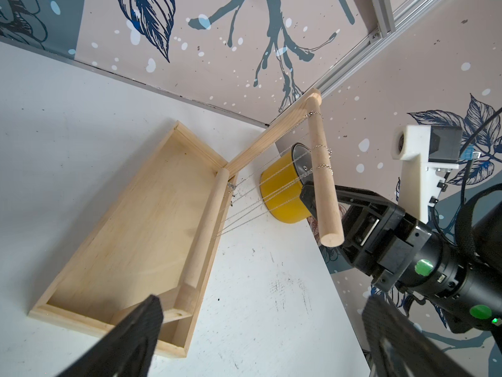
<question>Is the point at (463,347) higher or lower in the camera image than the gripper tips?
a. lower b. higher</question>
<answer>a.</answer>
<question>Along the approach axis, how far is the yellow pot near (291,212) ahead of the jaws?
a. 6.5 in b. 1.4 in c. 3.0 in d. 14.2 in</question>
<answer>d.</answer>
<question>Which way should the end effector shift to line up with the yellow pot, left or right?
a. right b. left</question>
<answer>a.</answer>
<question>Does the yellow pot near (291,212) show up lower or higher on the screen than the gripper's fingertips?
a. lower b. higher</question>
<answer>b.</answer>
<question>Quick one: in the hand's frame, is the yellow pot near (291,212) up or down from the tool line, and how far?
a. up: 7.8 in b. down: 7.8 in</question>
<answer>b.</answer>
